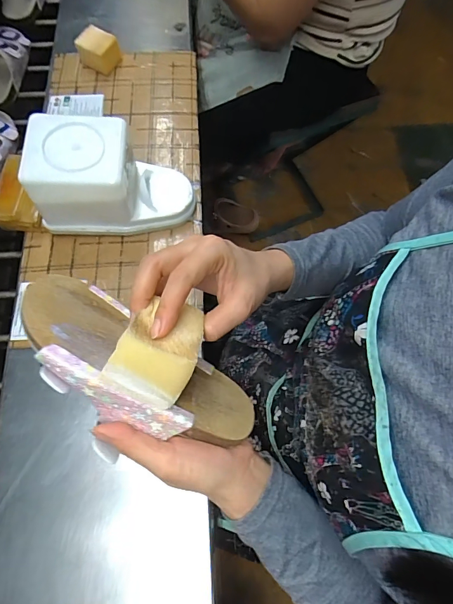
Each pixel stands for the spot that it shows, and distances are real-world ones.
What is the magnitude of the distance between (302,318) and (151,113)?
0.397m

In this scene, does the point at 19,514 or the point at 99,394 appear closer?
the point at 99,394

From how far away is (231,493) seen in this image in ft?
0.864

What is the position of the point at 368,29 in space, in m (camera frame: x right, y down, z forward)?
(0.255, -0.490, 0.654)

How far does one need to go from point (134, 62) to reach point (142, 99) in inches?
3.50

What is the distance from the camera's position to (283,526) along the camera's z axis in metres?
0.277

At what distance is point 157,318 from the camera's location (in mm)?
238

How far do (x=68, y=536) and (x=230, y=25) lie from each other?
902 millimetres

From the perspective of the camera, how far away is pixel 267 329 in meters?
0.482

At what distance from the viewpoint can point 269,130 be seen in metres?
0.894

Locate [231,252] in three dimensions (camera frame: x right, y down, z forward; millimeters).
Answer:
(4, -37, 272)

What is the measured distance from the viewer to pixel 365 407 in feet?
0.772

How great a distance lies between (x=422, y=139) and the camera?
5.258ft

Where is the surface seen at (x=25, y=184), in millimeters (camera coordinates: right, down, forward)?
(-214, -125, 388)

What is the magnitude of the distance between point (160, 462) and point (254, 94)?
77.2cm

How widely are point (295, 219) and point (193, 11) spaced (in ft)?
2.499

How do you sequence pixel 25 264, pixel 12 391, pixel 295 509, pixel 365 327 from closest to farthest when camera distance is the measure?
pixel 365 327, pixel 295 509, pixel 12 391, pixel 25 264

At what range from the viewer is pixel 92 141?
0.405 metres

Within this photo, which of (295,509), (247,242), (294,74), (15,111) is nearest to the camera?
(295,509)

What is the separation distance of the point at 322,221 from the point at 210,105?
77.8 cm

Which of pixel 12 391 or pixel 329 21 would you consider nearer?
pixel 12 391

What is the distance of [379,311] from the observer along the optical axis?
240 millimetres

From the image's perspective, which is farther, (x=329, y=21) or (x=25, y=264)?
(x=329, y=21)
